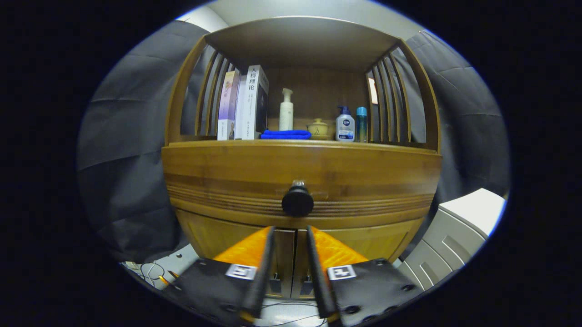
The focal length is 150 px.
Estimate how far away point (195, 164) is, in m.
0.204
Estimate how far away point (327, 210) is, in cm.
21.2
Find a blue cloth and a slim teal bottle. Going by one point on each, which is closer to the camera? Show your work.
Blue cloth: pixel (271, 134), depth: about 37.4 cm
Slim teal bottle: pixel (360, 111), depth: about 41.8 cm
Compare the depths: 37.4 < 41.8
Answer: blue cloth
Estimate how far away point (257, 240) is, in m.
0.118
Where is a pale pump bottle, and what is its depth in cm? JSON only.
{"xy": [285, 109], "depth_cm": 41.6}
